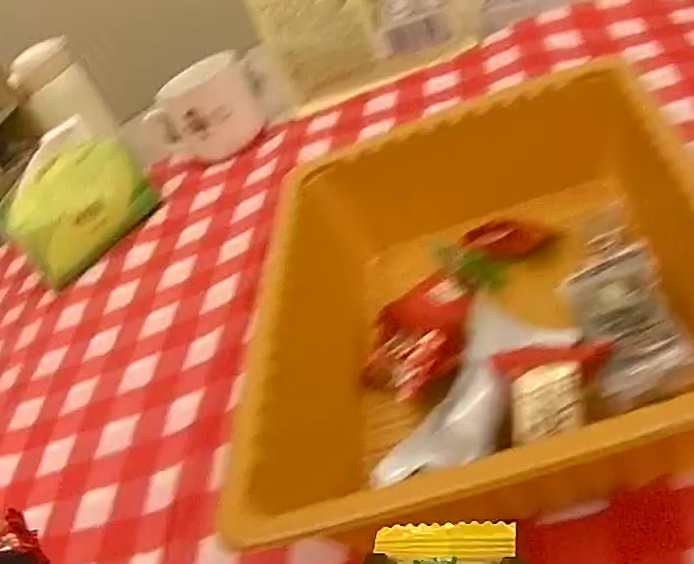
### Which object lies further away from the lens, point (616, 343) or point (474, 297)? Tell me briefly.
Point (474, 297), it's more distant.

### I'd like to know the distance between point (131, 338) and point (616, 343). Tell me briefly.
Around 0.367 meters.

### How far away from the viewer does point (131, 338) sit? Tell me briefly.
Its depth is about 0.554 meters.

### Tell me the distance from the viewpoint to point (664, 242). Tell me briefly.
Approximately 0.350 meters.

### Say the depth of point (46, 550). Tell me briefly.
Around 0.416 meters.

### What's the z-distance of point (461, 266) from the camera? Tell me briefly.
Point (461, 266) sits about 0.400 meters away.

